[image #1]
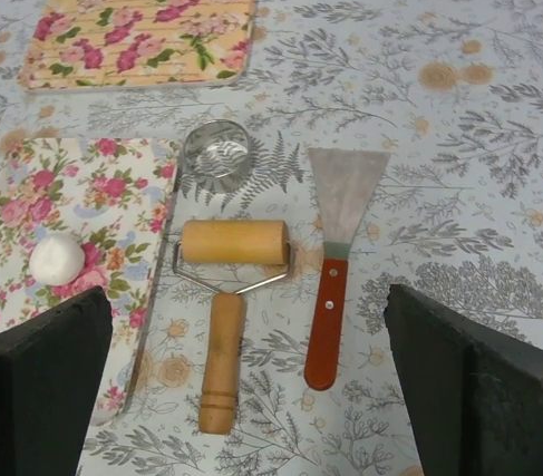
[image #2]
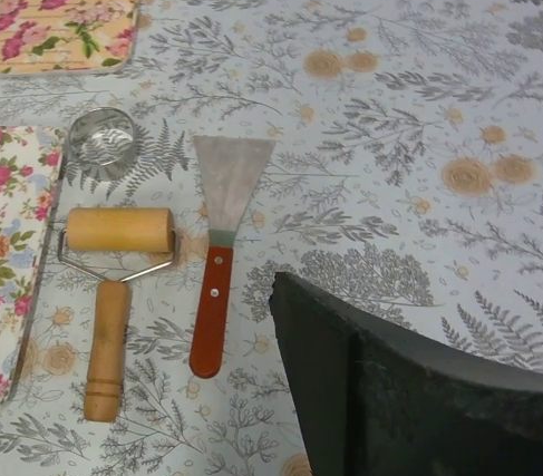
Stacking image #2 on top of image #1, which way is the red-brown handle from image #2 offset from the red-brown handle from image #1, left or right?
left
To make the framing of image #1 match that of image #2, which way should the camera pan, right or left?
right
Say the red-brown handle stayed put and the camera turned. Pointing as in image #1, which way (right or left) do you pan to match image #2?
right
